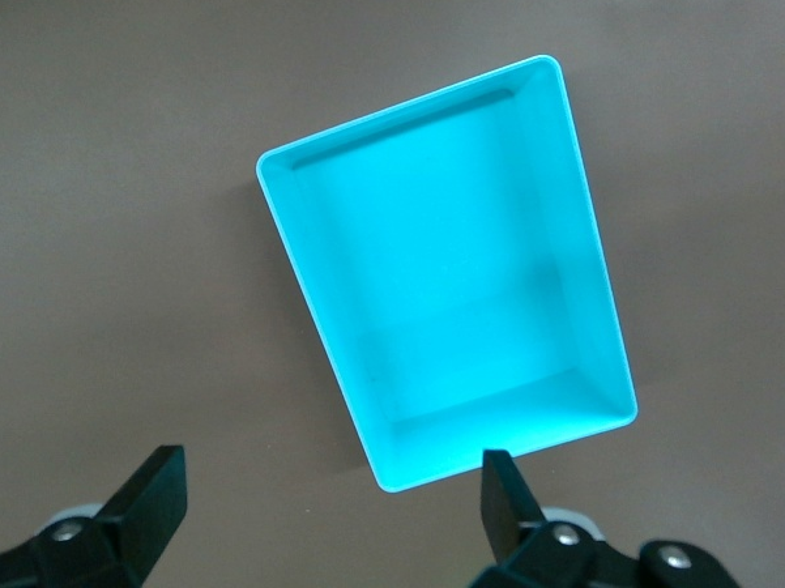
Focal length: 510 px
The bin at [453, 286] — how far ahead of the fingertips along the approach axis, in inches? 13.9 inches along the approach axis.
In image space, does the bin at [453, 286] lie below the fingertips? No.
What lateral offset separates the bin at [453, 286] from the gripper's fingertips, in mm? I'd say 98 millimeters right.
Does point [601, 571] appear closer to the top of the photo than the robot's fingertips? No.
